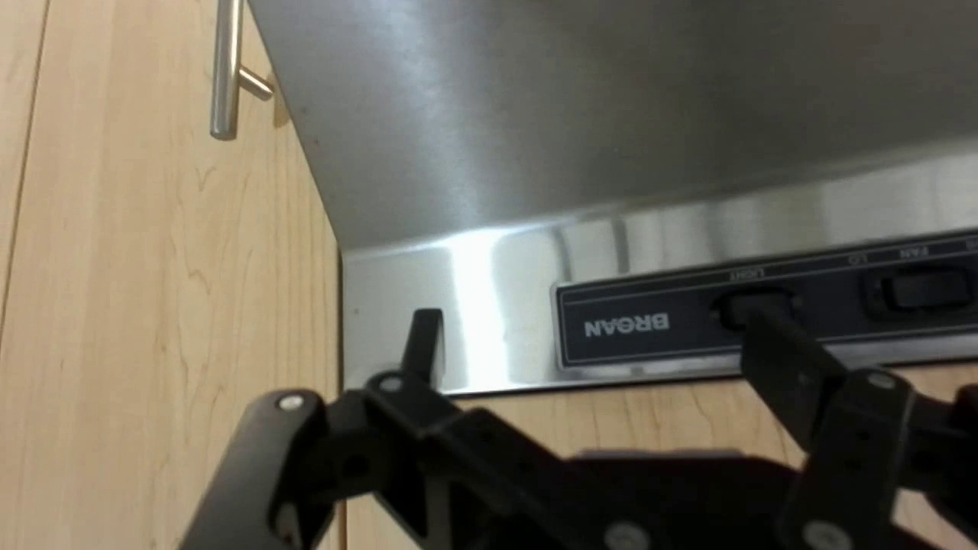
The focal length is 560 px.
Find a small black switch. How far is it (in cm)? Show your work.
Position in the image: (935, 289)
Edges: (925, 270), (929, 309)
Apparent size = √((929 − 925)² + (309 − 270)²) = 39 px
Physical size ≈ 1.2 cm
Distance from the camera = focal length × physical size ÷ apparent size = 560 × 1.2 ÷ 39 = 17.2 cm
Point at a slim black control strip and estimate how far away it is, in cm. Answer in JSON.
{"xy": [884, 291], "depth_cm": 17.6}
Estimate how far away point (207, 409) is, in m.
0.273
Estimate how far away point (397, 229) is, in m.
0.234
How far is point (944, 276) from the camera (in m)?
0.170
